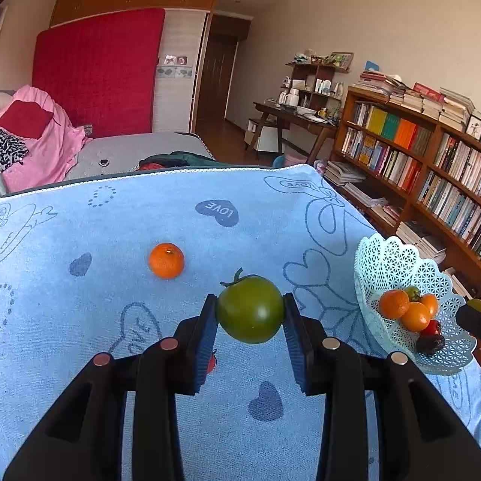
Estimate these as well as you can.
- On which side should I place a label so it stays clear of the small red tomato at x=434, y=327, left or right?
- Left
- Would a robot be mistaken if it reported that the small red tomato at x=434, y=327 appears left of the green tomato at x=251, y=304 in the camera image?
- Yes
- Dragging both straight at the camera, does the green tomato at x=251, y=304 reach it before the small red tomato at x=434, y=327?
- Yes
